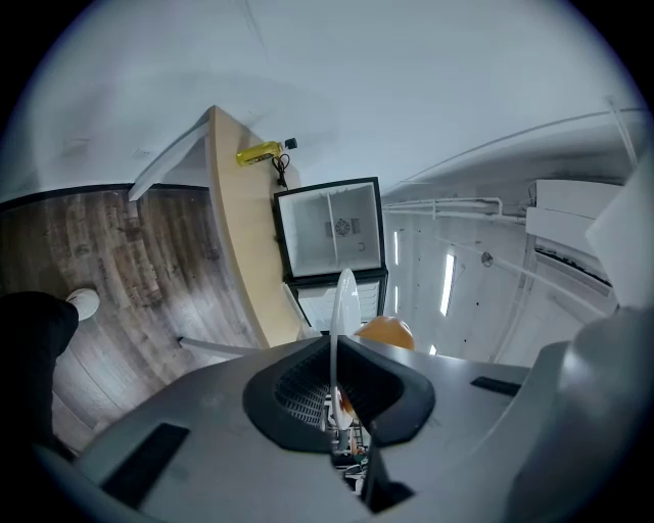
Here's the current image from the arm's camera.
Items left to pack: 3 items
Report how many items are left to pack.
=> 3 items
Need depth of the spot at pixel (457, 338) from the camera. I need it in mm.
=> Approx. 2705 mm.
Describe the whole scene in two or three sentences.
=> A fisheye view shows a pale wooden table against a white wall, with a yellow bottle and an open, dark-rimmed box with a light interior. Dark wood-look flooring and part of a person in dark clothing with a white shoe are on the left. A white ceiling with bright lights and pipes appears on the right, and grey and black gripper parts fill the bottom.
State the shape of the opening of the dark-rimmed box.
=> The opening is roughly rectangular.
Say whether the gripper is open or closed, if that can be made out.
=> It's hard to tell from this view.
